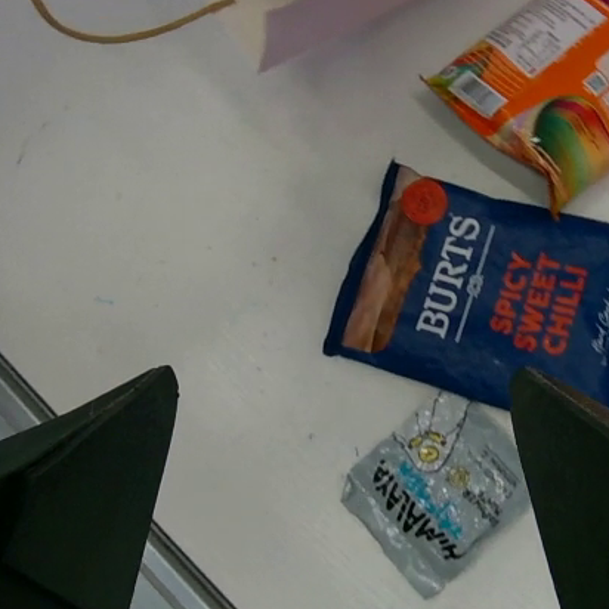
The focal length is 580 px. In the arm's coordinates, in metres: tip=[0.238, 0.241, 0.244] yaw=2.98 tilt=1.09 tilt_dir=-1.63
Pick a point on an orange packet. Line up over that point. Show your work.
Orange packet: pixel (580, 80)
Where the gripper would land: (414, 413)
Gap right in the picture ≈ 0.108 m
Gap up in the picture ≈ 0.197 m
Picture right, in the arm's axes = (cos(yaw), sin(yaw)) = (cos(2.98), sin(2.98)) = (-0.987, 0.161)
Picture up, in the arm's axes = (-sin(yaw), cos(yaw)) = (-0.161, -0.987)
Move = gap right · picture right + gap up · picture up = 0.108 · (-0.987, 0.161) + 0.197 · (-0.161, -0.987) = (-0.138, -0.177) m
New position = tip + move = (0.238, 0.241) + (-0.138, -0.177) = (0.100, 0.064) m
Length of the move = √((-0.138)² + (-0.177)²) = 0.224 m
Lined up to begin with (within 0.02 m)? 0.224 ≥ 0.02, so no
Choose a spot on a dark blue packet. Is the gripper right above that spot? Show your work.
Dark blue packet: pixel (469, 288)
Where the gripper would land: (414, 413)
Gap right in the picture ≈ 0.036 m
Gap up in the picture ≈ 0.077 m
Picture right, in the arm's axes = (cos(yaw), sin(yaw)) = (cos(2.98), sin(2.98)) = (-0.987, 0.161)
Picture up, in the arm's axes = (-sin(yaw), cos(yaw)) = (-0.161, -0.987)
Move = gap right · picture right + gap up · picture up = 0.036 · (-0.987, 0.161) + 0.077 · (-0.161, -0.987) = (-0.048, -0.070) m
New position = tip + move = (0.238, 0.241) + (-0.048, -0.070) = (0.190, 0.171) m
Length of the move = √((-0.048)² + (-0.070)²) = 0.085 m
Lined up (within 0.02 m)? 0.085 ≥ 0.02, so no
